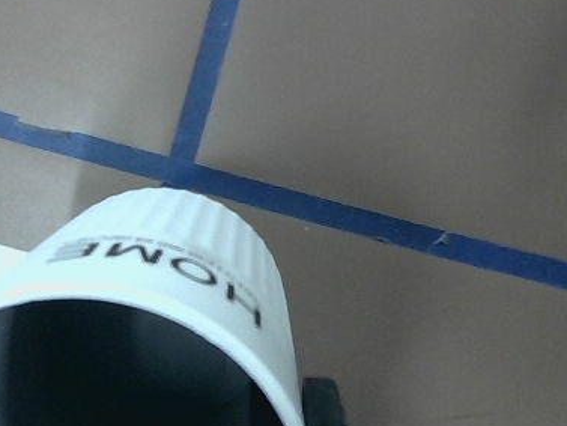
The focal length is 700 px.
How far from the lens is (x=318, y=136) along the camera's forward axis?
0.836 feet

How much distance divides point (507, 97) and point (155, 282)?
0.559ft

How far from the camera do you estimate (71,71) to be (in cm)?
25.1

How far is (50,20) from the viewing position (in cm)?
24.8

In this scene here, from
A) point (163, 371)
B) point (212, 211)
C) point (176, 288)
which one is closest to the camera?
point (176, 288)

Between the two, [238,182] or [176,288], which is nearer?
[176,288]

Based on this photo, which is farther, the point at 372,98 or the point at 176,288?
the point at 372,98

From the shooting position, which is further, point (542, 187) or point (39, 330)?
point (542, 187)

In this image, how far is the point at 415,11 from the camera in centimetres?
24.8

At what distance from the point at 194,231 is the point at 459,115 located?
0.412 feet

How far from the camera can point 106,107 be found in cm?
25.3

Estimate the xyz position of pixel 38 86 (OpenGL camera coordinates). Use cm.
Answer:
(-9.1, 4.7, -25.2)

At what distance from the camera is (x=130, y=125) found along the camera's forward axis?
0.25m

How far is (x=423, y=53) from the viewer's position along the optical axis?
250 millimetres

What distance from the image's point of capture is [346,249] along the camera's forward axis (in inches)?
10.30

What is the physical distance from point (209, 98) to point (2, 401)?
4.90 inches

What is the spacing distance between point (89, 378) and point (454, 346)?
0.439ft

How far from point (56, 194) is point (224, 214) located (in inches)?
3.41

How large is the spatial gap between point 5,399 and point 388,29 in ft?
0.57

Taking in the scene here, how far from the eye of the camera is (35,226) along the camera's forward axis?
0.26 metres

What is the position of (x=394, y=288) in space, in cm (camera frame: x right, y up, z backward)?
(4.1, -2.8, -26.4)

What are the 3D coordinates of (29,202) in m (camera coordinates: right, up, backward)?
(-0.096, 0.004, -0.259)

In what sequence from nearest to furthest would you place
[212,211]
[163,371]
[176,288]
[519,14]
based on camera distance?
[176,288] → [212,211] → [163,371] → [519,14]
